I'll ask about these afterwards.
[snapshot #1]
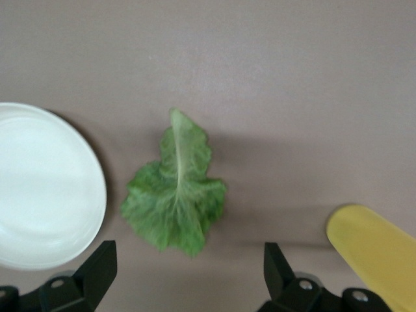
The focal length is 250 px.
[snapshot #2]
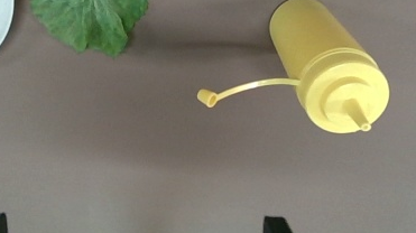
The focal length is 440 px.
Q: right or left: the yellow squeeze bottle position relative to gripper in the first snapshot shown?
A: Right.
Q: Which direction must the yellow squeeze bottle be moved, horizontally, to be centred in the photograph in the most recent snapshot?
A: Left.
